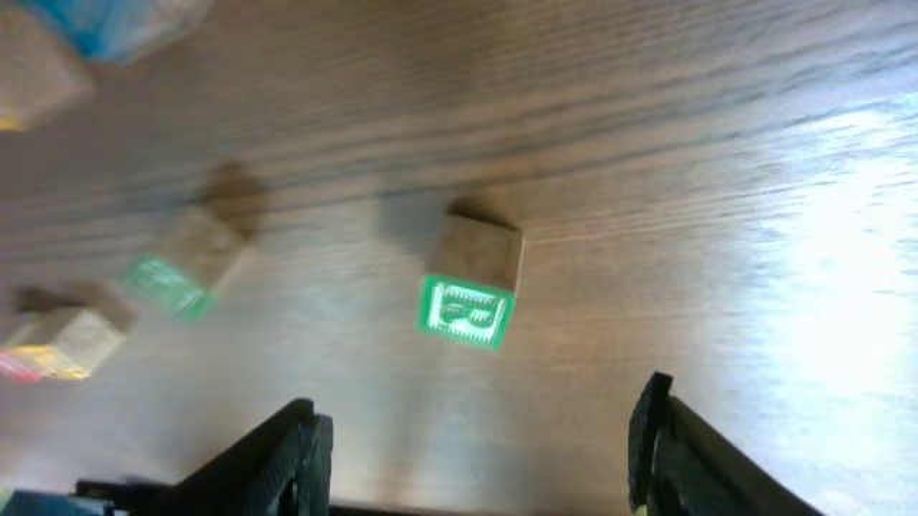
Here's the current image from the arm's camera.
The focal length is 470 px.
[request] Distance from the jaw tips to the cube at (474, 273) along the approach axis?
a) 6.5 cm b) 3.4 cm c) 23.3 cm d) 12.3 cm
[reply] a
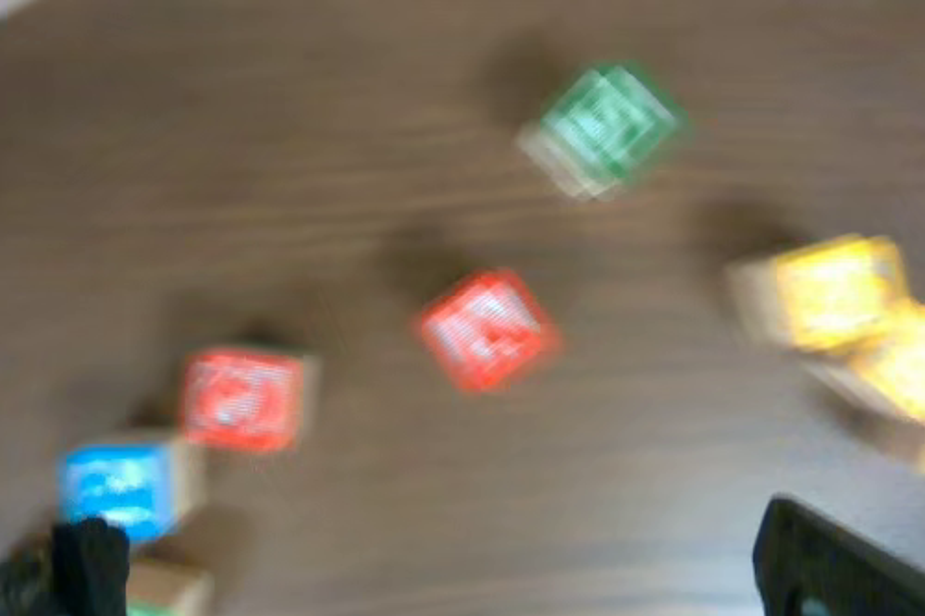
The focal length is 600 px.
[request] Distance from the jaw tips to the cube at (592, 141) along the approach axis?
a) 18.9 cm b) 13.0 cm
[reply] b
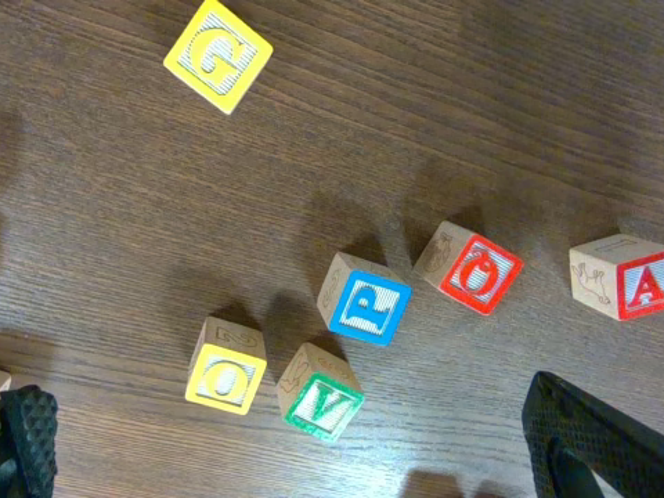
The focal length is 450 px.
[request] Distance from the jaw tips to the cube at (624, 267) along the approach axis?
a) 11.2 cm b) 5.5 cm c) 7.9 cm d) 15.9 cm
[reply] a
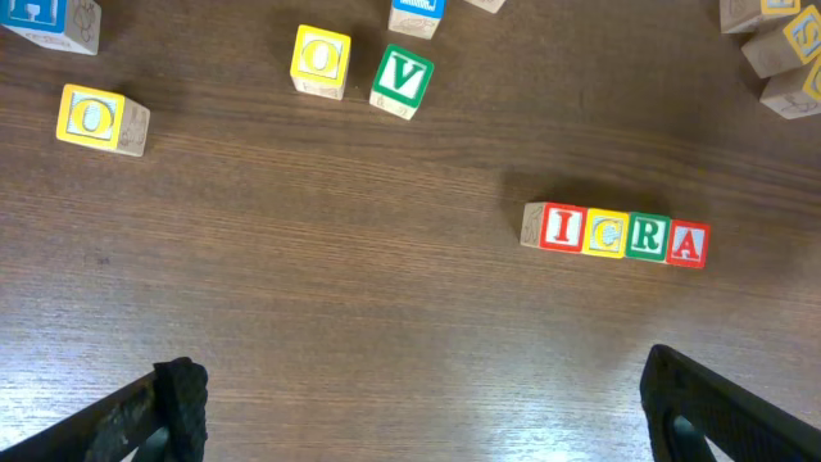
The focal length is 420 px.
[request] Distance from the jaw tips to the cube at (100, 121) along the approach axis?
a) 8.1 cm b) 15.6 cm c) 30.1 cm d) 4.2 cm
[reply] b
